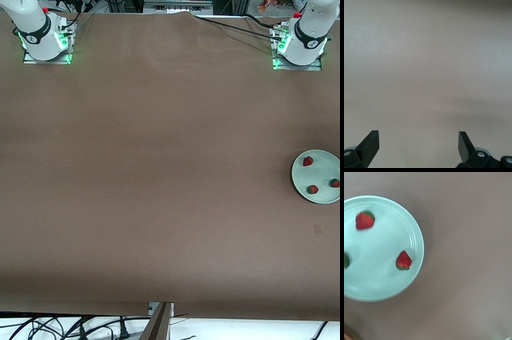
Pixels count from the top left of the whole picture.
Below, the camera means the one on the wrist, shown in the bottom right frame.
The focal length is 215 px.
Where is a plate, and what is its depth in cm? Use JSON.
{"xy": [375, 280], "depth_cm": 43.7}
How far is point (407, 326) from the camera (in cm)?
50.6
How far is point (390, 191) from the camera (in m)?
0.397
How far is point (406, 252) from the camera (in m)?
0.437
